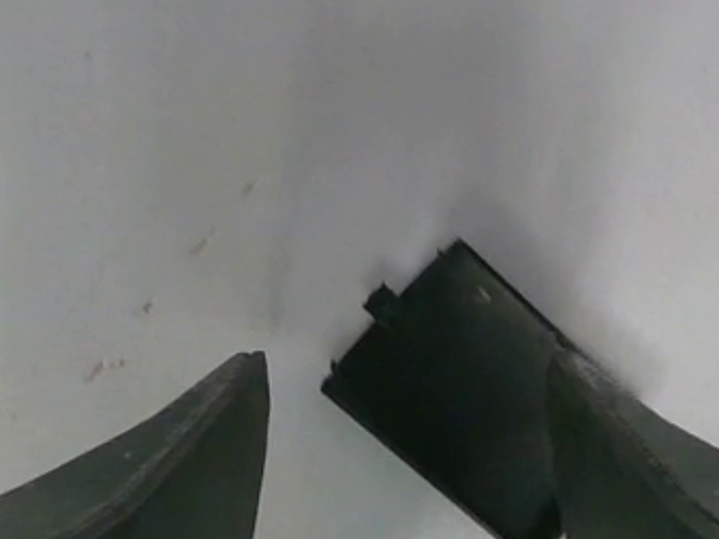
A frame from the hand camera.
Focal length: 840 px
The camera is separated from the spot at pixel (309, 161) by 15.6 centimeters.
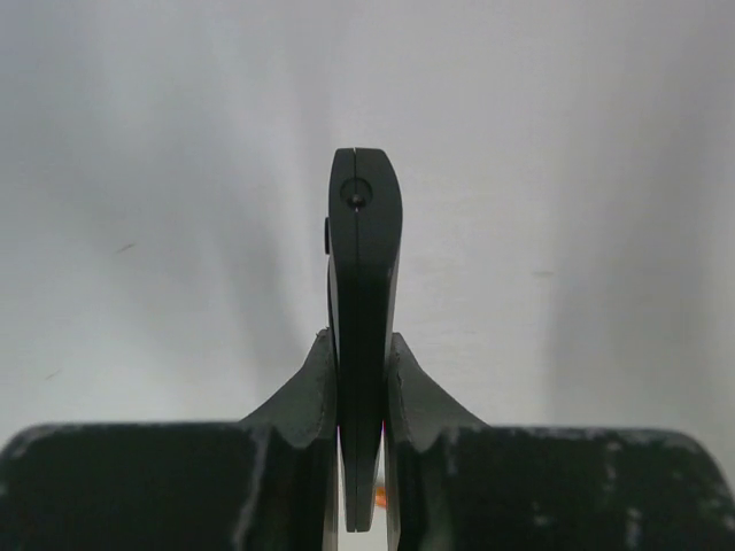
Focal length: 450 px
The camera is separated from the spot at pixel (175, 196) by 20.7 centimeters.
